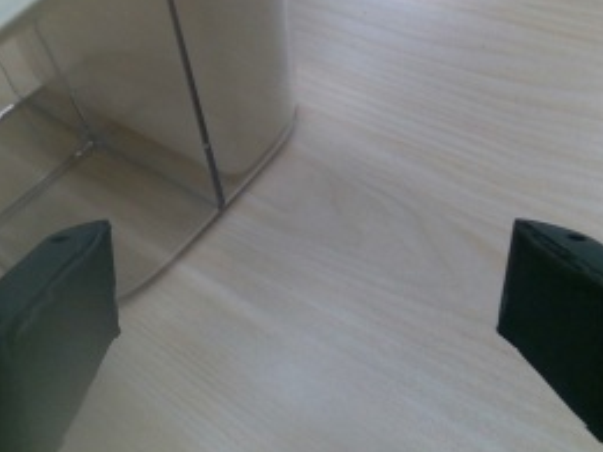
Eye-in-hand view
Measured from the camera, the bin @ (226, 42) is 6.9 in away.
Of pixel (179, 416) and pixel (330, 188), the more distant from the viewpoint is pixel (330, 188).
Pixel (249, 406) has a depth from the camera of 6.6 in.
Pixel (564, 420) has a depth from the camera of 6.3 in.
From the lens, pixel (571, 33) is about 10.9 in away.
